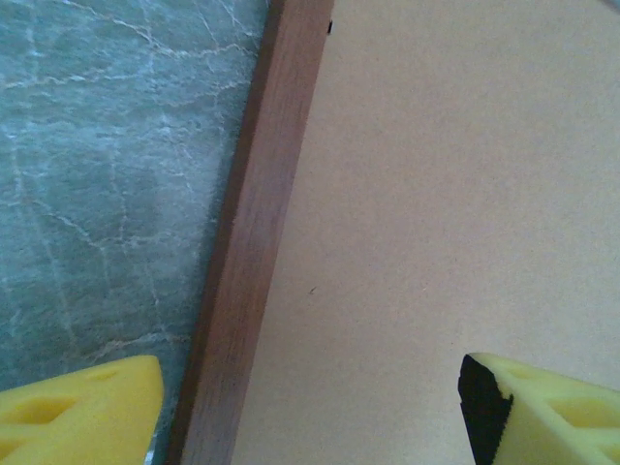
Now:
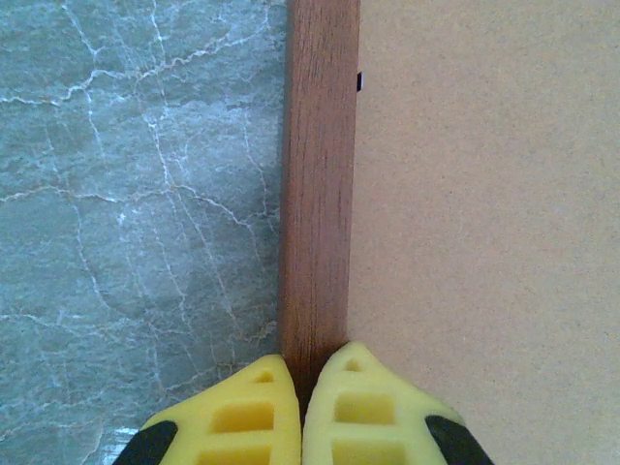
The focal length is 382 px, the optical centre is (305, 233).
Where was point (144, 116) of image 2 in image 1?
[3, 126]
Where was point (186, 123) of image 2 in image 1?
[51, 141]
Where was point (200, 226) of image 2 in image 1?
[48, 242]
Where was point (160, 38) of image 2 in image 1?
[34, 53]
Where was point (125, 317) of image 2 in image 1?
out of view
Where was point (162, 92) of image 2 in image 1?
[27, 106]
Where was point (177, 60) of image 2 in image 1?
[51, 79]
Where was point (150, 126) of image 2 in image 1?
[8, 136]
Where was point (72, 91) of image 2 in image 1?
out of view
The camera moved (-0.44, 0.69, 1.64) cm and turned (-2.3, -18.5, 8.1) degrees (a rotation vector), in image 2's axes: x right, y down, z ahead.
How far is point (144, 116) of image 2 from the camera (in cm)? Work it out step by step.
In image 1: (3, 126)
Lens distortion: small
Corrected for the turn = (3, 126) rotated by (2.3, 18.5, -8.1) degrees = (155, 158)
Parallax in y = 158 - 116 = 42 px
Pixels from centre = 158 - 233 = -75 px
Depth = (focal length * move down - pixels from centre * move ahead) / parallax = (382 * 0.69 - (-75) * 1.64) / 42 = (263.58 - (-123)) / 42 = 386.58 / 42 = 9.2 cm
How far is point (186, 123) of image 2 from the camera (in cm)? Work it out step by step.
In image 1: (51, 141)
Lens distortion: small
Corrected for the turn = (51, 141) rotated by (2.3, 18.5, -8.1) degrees = (191, 163)
Parallax in y = 163 - 123 = 40 px
Pixels from centre = 163 - 233 = -70 px
Depth = (focal length * move down - pixels from centre * move ahead) / parallax = (382 * 0.69 - (-70) * 1.64) / 40 = (263.58 - (-114.8)) / 40 = 378.38 / 40 = 9.5 cm
